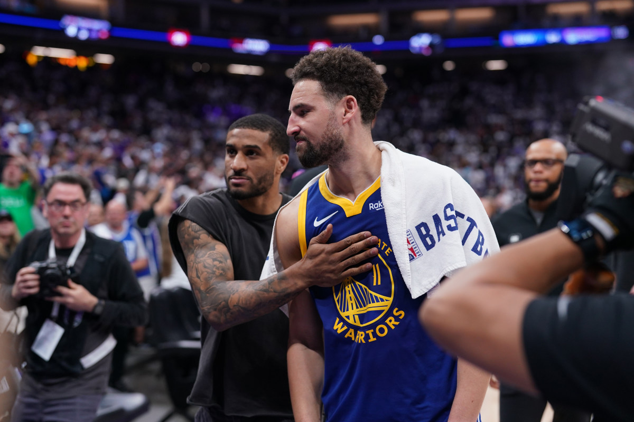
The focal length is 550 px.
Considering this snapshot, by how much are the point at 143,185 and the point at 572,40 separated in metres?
21.1

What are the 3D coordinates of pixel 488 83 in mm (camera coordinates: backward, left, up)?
(-26969, -8434, 6283)

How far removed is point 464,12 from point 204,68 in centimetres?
1298

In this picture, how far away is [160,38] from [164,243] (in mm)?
20003

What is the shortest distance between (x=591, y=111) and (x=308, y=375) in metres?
1.40

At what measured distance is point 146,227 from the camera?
22.4ft

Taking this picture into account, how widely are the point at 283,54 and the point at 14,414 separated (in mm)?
24964

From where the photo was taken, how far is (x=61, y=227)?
3369 mm

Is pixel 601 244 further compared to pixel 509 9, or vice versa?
pixel 509 9

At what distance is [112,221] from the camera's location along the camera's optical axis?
20.7ft

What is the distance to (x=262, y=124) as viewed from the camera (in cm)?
272

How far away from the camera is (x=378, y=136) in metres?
25.7

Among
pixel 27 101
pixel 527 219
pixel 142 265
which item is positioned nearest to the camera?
pixel 527 219

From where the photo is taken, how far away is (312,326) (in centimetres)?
212

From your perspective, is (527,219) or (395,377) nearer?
(395,377)

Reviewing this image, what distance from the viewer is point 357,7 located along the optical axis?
26.7 metres

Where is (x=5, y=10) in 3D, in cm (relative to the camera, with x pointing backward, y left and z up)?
(-1978, 1120, 723)

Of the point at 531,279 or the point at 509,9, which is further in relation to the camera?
the point at 509,9

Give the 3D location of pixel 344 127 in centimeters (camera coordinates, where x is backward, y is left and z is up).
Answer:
(-207, -10, 32)

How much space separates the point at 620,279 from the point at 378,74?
1.48m

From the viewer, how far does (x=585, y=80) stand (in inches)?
992

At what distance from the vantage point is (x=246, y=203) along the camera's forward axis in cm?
268

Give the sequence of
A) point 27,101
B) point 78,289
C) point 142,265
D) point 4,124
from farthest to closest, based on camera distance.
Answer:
point 27,101 > point 4,124 > point 142,265 > point 78,289
